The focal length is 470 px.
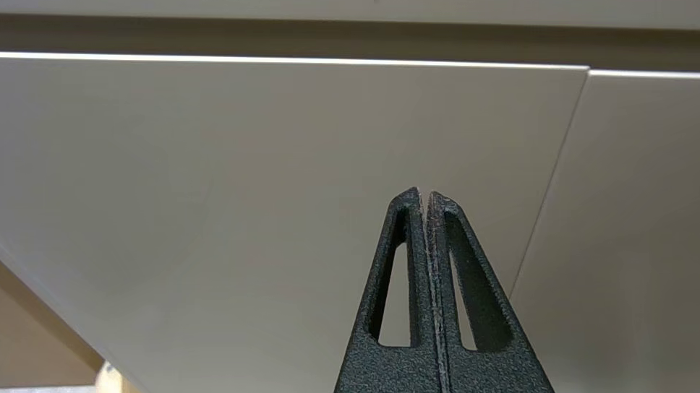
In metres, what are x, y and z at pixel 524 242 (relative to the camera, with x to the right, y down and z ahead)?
(0.153, 0.040, 0.397)

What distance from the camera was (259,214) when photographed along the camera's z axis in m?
0.419

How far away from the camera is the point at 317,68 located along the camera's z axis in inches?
12.00

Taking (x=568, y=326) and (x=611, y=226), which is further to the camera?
(x=568, y=326)

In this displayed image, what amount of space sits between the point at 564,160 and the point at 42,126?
393 mm

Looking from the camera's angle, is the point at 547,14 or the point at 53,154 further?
the point at 53,154

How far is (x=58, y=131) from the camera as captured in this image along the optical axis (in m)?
0.381

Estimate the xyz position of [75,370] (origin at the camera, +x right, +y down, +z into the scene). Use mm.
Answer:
(-729, 465, 1279)

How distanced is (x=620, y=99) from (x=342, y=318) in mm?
368

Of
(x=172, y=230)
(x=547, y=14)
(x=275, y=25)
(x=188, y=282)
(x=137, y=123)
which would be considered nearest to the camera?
(x=547, y=14)

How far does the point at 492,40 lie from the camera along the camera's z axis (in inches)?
10.91

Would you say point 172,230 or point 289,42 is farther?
point 172,230

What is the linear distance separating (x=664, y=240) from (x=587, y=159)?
0.400ft

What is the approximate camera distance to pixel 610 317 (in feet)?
1.512

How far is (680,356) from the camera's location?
499 mm

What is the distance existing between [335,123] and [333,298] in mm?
238

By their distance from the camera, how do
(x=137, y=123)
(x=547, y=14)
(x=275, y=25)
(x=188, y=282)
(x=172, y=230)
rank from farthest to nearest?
(x=188, y=282) → (x=172, y=230) → (x=137, y=123) → (x=275, y=25) → (x=547, y=14)

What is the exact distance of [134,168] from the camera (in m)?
0.400

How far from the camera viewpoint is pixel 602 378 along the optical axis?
564 millimetres

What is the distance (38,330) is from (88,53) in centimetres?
97.8

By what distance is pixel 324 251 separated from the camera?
0.446 meters

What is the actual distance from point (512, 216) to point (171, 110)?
10.70 inches

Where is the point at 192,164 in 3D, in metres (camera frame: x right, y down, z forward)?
(-0.124, -0.025, 0.385)
